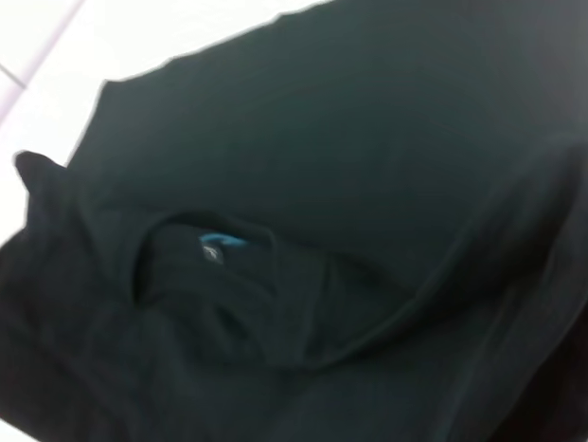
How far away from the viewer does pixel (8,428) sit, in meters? 0.445
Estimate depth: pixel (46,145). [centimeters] 73.0
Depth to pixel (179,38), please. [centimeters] 69.8
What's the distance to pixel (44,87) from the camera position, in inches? 34.0
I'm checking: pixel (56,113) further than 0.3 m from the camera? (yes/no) yes
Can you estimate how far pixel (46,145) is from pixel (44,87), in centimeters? 17.8
